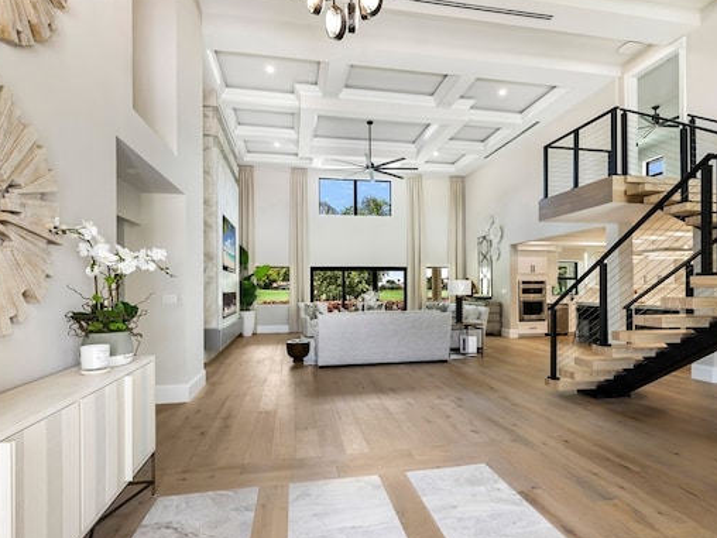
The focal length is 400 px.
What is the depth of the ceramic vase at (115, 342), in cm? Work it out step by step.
Edges: (81, 344), (136, 342)
True size: about 29.8 cm
Size in pixels = sqrt((136 - 81)^2 + (344 - 342)^2) = 55 px
Depth = focal length * true size / size in pixels = 400 * 29.8 / 55 = 216.7 cm
